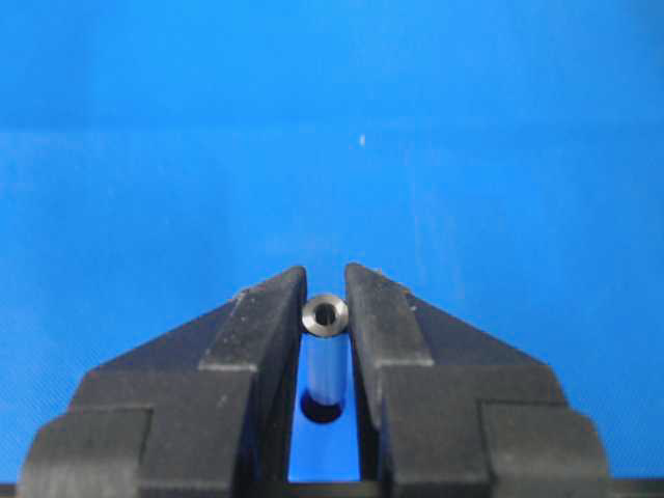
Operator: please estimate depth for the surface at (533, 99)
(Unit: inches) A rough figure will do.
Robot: The camera is 13 in from the surface at (533, 99).
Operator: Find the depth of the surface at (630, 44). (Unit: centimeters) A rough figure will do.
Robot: I'd say 35 cm.
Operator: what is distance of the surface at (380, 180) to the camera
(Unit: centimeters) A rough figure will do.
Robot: The surface at (380, 180) sits about 30 cm away.
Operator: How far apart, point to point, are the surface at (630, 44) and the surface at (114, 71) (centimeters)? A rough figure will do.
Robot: The distance is about 26 cm.
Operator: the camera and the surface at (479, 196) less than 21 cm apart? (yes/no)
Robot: No.
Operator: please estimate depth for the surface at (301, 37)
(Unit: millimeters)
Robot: About 342 mm from the camera.
